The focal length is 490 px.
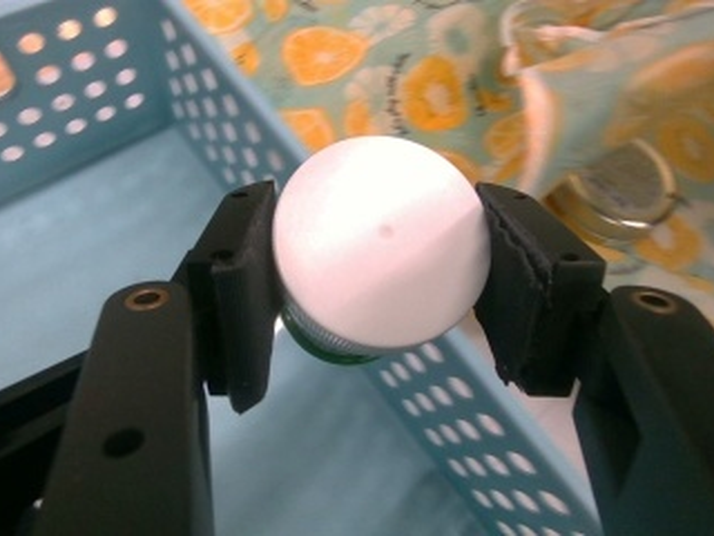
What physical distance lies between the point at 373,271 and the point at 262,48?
0.800 ft

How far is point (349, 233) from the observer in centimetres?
7.9

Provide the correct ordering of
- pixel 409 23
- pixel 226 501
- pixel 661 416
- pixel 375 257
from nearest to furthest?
pixel 661 416
pixel 375 257
pixel 226 501
pixel 409 23

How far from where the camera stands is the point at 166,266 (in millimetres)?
226

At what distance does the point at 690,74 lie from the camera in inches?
6.95

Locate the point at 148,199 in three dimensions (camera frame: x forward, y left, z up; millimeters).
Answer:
(237, 104, 34)

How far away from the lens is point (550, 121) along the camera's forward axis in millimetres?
186

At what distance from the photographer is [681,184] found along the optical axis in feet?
1.009

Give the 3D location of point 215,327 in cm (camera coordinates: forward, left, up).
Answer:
(7.3, 2.2, -0.9)

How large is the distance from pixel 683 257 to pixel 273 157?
248mm

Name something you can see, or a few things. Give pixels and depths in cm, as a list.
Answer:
- white-capped bottle (380,273): 7.9 cm

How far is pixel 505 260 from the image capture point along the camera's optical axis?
8.0 cm

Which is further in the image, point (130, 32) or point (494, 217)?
point (130, 32)

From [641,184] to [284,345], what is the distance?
21.4 centimetres

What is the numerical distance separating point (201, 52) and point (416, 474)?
0.642 ft

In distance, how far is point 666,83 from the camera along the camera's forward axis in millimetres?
178

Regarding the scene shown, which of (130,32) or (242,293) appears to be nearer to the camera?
(242,293)

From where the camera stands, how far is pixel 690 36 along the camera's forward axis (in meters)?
0.175
